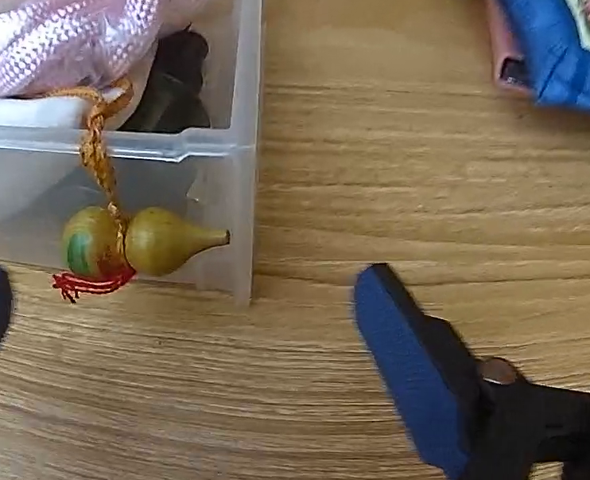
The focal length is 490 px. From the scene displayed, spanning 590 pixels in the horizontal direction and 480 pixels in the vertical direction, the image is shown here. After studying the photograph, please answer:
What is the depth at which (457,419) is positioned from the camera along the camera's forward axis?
0.237 ft

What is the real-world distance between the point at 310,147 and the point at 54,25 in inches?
4.45

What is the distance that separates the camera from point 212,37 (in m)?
0.223

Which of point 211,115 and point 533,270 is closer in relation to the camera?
point 533,270

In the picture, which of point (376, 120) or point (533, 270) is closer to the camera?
point (533, 270)

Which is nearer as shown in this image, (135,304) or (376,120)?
(135,304)

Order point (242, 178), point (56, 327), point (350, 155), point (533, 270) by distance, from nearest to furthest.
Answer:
point (242, 178) < point (56, 327) < point (533, 270) < point (350, 155)

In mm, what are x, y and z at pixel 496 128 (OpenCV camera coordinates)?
(95, -46, 211)

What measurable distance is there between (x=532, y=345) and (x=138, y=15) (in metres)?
0.167

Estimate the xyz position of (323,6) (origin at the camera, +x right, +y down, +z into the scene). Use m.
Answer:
(0.020, -0.127, 0.253)

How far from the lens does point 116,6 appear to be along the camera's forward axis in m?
0.121

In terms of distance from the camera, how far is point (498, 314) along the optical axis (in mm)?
164

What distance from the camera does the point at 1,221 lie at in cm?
13.1

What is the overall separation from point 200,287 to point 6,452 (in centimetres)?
8.4

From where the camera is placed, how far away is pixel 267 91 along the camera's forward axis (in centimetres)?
21.3

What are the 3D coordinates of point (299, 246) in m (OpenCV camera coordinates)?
(0.002, 0.002, 0.173)

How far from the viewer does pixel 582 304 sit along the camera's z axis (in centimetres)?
16.7

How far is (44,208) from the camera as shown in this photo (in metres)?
0.122

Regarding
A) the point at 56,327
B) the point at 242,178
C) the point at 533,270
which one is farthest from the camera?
the point at 533,270

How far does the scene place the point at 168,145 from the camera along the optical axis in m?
0.096

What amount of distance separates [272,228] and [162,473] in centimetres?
9.1

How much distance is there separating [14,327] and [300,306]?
0.315ft

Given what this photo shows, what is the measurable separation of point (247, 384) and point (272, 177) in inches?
3.18
